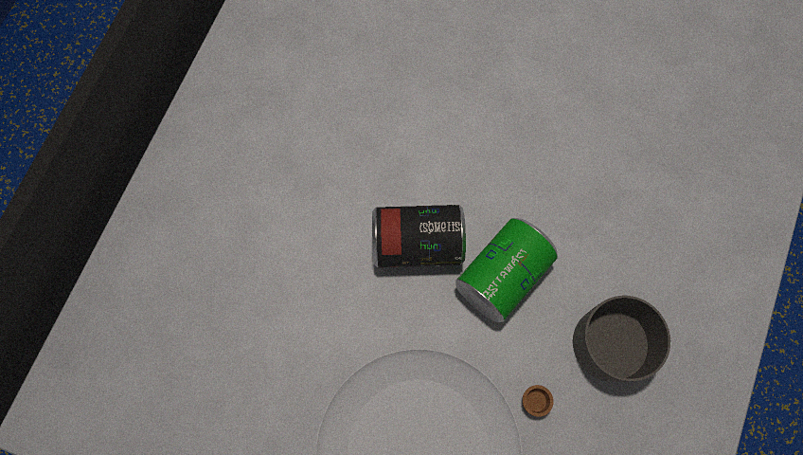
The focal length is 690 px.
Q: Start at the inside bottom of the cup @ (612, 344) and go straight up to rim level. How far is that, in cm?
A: 6 cm
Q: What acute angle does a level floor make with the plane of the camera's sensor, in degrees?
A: 15°
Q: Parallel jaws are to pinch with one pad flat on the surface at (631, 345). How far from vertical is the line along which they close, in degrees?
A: 0°
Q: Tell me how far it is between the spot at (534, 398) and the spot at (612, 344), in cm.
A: 12 cm
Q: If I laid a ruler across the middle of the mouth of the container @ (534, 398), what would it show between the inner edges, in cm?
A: 3 cm
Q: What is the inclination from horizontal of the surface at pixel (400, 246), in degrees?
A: 34°
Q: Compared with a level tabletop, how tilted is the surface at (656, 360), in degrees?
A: 88°
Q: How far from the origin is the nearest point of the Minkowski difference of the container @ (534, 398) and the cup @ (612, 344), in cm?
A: 5 cm
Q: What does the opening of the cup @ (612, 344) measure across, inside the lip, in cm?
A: 9 cm
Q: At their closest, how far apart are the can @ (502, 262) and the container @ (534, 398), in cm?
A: 8 cm
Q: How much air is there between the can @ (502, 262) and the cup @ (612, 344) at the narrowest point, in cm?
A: 7 cm
